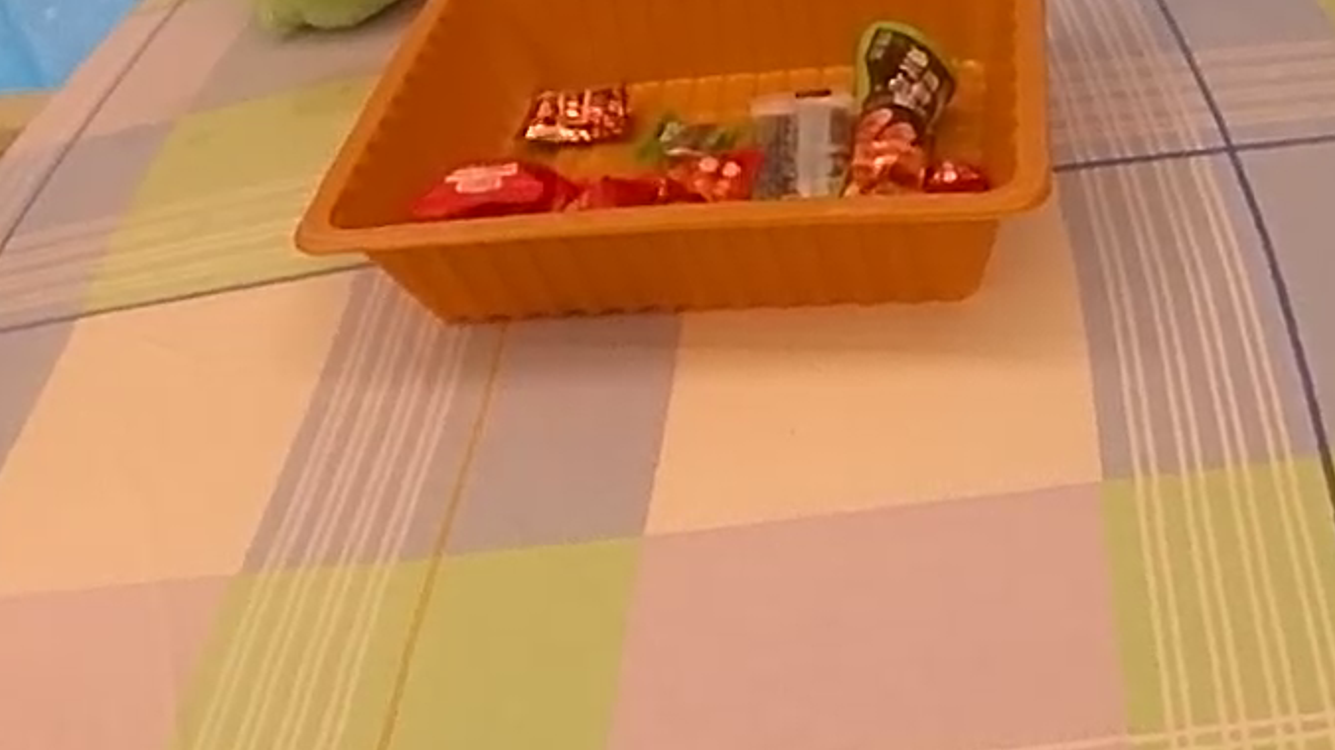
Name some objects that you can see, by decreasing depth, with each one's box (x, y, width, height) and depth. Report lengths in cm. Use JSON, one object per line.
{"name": "red snack packet", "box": [519, 85, 113, 63], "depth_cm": 63.5}
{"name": "red snack packet", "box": [668, 146, 94, 55], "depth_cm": 57.3}
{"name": "red snack packet", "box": [411, 160, 158, 63], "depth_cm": 55.8}

